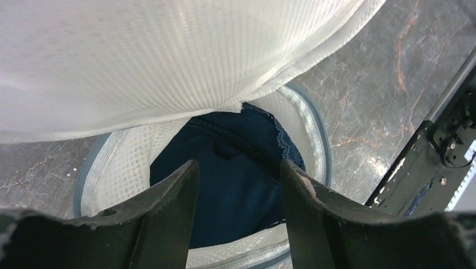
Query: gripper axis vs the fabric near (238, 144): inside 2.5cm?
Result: nope
